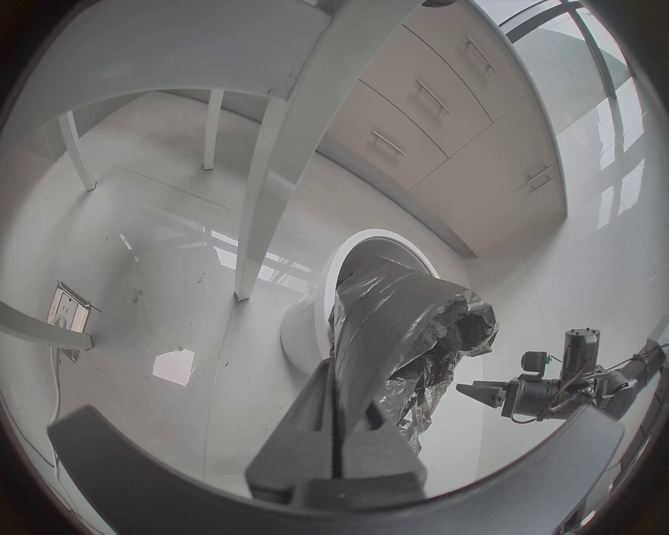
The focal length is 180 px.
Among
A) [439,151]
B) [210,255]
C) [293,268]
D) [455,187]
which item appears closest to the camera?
[210,255]

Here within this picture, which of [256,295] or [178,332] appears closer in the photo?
[178,332]

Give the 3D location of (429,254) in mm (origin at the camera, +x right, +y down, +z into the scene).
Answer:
(476, -70, 851)

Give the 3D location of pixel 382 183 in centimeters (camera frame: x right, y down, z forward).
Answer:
(21.9, -39.7, 78.1)

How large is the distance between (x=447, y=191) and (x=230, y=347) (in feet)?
3.093

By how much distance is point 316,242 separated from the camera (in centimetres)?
50.0

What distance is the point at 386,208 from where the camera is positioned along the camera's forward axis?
0.788 m

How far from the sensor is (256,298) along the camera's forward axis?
1.154ft

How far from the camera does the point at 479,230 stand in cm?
83.4

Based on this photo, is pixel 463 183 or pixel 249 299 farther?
pixel 463 183

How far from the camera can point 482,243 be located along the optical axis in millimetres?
921

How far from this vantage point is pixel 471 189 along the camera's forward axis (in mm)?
645

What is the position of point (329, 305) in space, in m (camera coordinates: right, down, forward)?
(-0.006, 0.034, 0.157)

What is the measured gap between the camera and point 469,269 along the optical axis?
1.087 m

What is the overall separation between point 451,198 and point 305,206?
672 mm

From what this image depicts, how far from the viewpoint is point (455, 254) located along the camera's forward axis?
1095 millimetres

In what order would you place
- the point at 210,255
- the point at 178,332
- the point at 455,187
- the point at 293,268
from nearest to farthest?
the point at 178,332
the point at 210,255
the point at 293,268
the point at 455,187

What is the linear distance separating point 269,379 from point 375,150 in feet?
2.557

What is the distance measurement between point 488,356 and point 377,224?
39.55 inches

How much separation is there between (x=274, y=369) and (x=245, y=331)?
94 millimetres

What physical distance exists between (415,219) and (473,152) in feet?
1.504

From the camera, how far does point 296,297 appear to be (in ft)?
1.317

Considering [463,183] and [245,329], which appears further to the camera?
[463,183]
